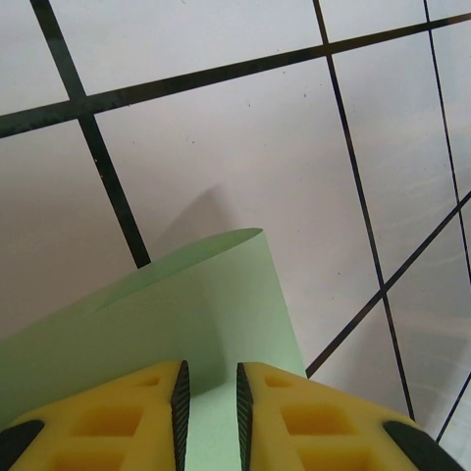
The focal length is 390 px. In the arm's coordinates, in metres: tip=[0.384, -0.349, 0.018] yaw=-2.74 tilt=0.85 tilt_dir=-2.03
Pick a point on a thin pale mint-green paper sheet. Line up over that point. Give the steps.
Thin pale mint-green paper sheet: pixel (205, 306)
Where the gripper would land: (200, 374)
Gap right in the picture: about 0.001 m
Gap up in the picture: about 0.017 m
Picture right, in the arm's axes = (cos(yaw), sin(yaw)) = (cos(-2.74), sin(-2.74)) = (-0.920, -0.391)
Picture up, in the arm's axes = (-sin(yaw), cos(yaw)) = (0.391, -0.920)
Move = gap right * picture right + gap up * picture up = 0.001 * (-0.920, -0.391) + 0.017 * (0.391, -0.920) = (0.006, -0.016) m
Goal = tip + move = (0.384, -0.349) + (0.006, -0.016) = (0.390, -0.365) m
Length of the move = sqrt(0.006^2 + (-0.016)^2) = 0.017 m
Lined up to begin with (within 0.02 m)? 0.017 < 0.02, so yes
